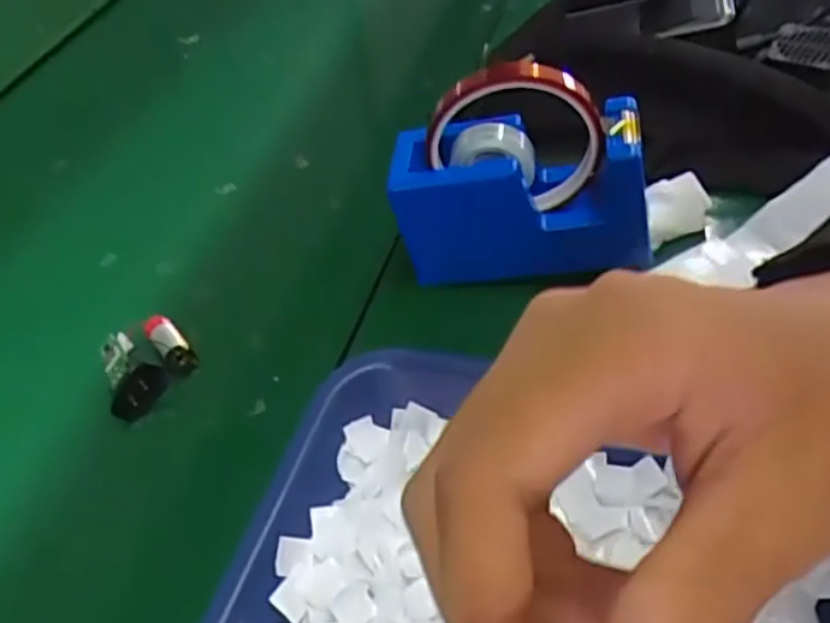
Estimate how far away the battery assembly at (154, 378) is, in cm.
39.9
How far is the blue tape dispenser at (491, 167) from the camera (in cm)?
38.0
